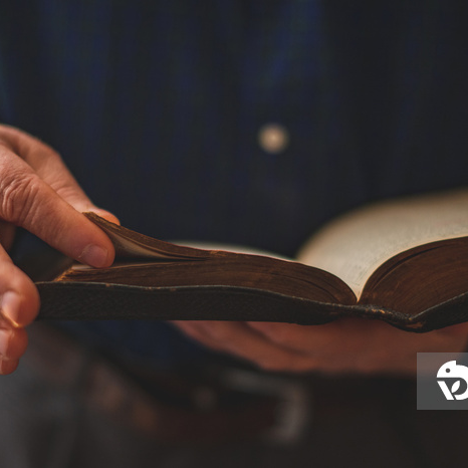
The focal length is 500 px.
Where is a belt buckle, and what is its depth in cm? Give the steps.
Position in the image: (282, 394)
Endpoints: (231, 369), (304, 428)
Span in the image = sqrt((304 - 231)^2 + (428 - 369)^2) = 94 px
Real span ≈ 6.0 cm
Depth = focal length * real span / span in the image = 500 * 6.0 / 94 = 31.9 cm
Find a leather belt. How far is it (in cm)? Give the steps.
Position in the image: (175, 395)
Endpoints: (22, 363), (305, 423)
Span in the image = sqrt((305 - 22)^2 + (423 - 363)^2) = 289 px
Real span ≈ 18.4 cm
Depth = focal length * real span / span in the image = 500 * 18.4 / 289 = 31.8 cm
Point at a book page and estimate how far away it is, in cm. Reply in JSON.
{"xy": [416, 229], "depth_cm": 22.0}
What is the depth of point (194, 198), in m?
0.306
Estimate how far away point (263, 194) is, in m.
0.297
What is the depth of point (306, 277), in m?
0.180
